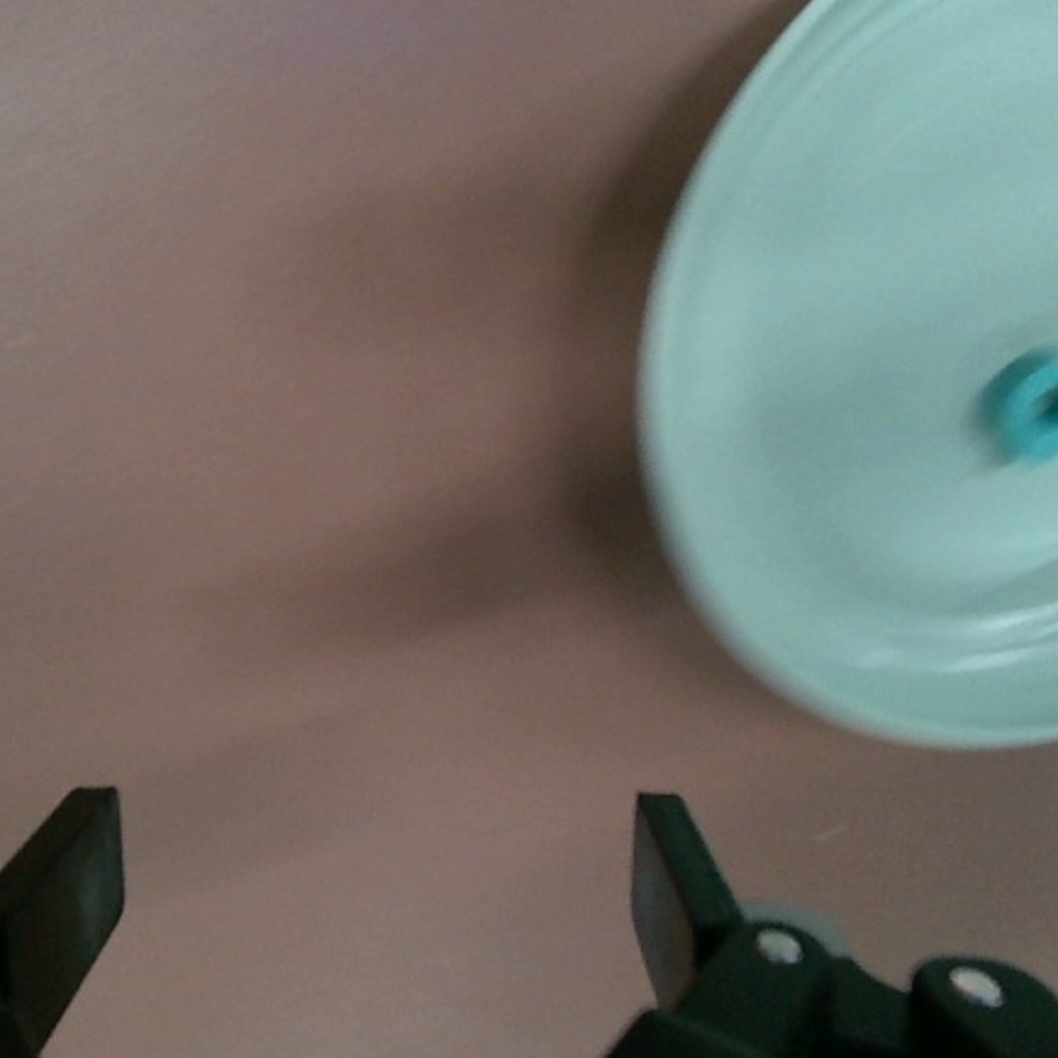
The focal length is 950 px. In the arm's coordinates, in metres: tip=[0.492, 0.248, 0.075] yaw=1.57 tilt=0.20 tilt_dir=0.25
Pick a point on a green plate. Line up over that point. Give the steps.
Green plate: at (910, 191)
Where the gripper would land: (385, 610)
Gap right in the image ≈ 0.119 m
Gap up in the image ≈ 0.102 m
Image right, in the arm's axes = (cos(yaw), sin(yaw)) = (cos(1.57), sin(1.57)) = (0.001, 1.000)
Image up, in the arm's axes = (-sin(yaw), cos(yaw)) = (-1.000, 0.001)
Move = gap right × image right + gap up × image up = 0.119 × (0.001, 1.000) + 0.102 × (-1.000, 0.001) = (-0.102, 0.119) m
New position = tip + move = (0.492, 0.248) + (-0.102, 0.119) = (0.390, 0.367) m
Distance to move = √((-0.102)² + 0.119²) = 0.157 m
Lined up to begin with (within 0.02 m)? 0.157 ≥ 0.02, so no
